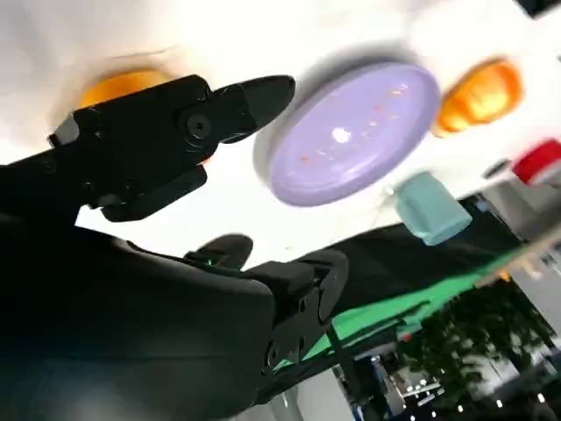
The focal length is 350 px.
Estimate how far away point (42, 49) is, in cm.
19.0
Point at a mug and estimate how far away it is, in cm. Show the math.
Position in the image: (429, 210)
Edges: (408, 228), (448, 192)
Span in pixels = √((448 - 408)² + (228 - 192)²) = 54 px
Actual span ≈ 8.5 cm
Distance = focal length · actual span / span in pixels = 350 · 8.5 / 54 = 55.1 cm
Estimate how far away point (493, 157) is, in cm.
63.3
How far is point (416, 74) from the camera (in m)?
0.33
